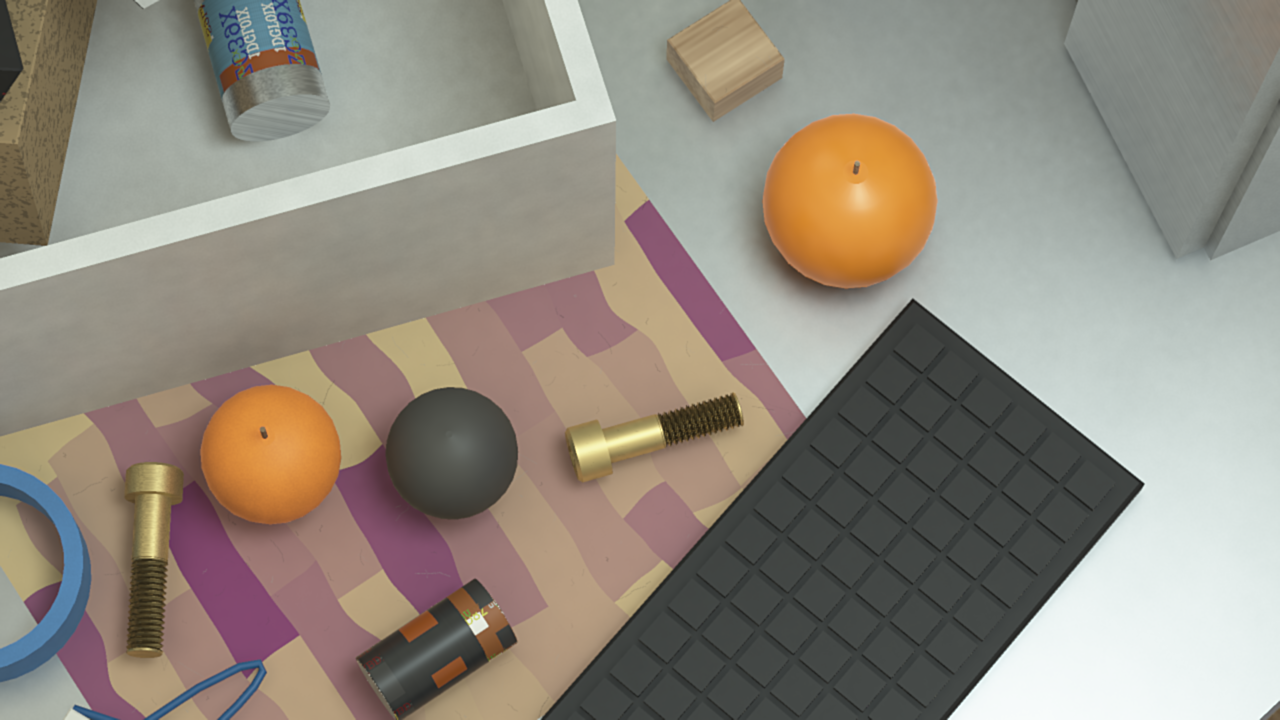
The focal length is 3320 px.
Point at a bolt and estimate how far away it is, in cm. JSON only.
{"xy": [150, 551], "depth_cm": 141.4}
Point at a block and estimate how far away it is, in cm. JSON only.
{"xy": [725, 58], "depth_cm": 148.3}
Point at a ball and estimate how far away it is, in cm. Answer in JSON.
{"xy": [451, 453], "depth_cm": 139.1}
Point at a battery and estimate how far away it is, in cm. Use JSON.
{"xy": [437, 649], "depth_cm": 138.9}
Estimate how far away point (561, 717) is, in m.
1.400
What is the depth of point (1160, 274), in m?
1.479
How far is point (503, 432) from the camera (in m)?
1.406
